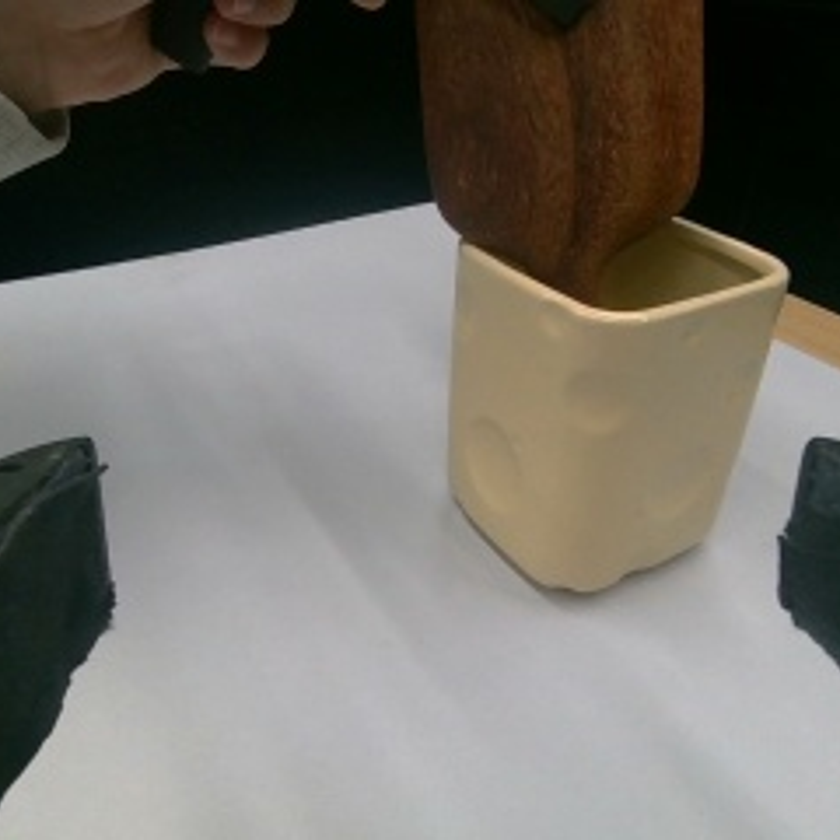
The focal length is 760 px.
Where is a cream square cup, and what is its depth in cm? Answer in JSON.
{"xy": [600, 393], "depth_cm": 21.3}
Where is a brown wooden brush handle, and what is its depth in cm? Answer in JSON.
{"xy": [558, 106], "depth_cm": 21.7}
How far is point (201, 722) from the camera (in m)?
0.23
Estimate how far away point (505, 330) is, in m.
0.23
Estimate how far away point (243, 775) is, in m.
0.21
